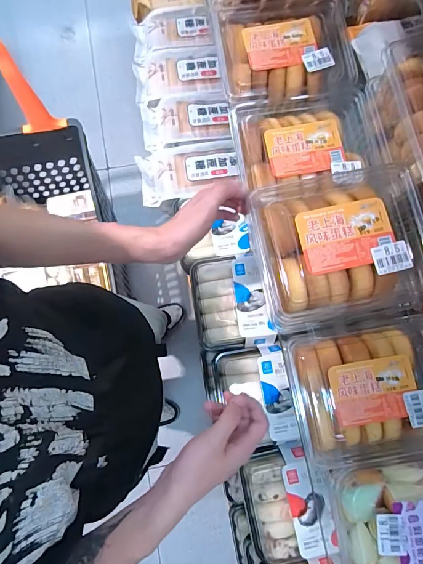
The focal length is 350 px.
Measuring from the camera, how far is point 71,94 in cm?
170.1

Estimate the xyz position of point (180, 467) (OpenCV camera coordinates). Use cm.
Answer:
(-3.0, 17.6, 33.3)

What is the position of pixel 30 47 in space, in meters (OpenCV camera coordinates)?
(-0.854, -1.107, 1.644)

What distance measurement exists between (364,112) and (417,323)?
0.295 metres

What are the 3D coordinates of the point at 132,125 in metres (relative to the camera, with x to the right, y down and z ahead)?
(-0.331, -0.654, 1.468)

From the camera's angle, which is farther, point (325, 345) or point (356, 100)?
point (356, 100)

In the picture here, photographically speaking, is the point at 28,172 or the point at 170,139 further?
the point at 28,172

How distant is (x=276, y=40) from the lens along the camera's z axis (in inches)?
19.31

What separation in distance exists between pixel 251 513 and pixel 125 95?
159.3 cm

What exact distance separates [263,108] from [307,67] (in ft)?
0.271

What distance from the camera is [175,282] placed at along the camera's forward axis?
1.347 metres

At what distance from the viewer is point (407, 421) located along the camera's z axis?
411 millimetres

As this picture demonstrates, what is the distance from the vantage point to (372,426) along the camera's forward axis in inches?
16.10

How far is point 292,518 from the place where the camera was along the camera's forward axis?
516mm

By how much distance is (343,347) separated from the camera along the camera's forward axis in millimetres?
424

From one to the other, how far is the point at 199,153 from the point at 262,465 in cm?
59.3

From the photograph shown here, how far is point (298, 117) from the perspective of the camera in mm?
480

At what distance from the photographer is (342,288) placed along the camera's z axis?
1.220 feet

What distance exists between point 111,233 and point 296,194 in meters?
0.207

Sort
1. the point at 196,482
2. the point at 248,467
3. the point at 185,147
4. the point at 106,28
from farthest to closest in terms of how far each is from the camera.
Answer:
the point at 106,28
the point at 185,147
the point at 248,467
the point at 196,482

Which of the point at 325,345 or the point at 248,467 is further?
the point at 248,467

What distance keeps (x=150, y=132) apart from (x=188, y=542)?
132.0 centimetres

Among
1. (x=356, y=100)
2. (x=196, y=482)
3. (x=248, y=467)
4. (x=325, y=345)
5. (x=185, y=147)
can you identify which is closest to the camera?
(x=196, y=482)
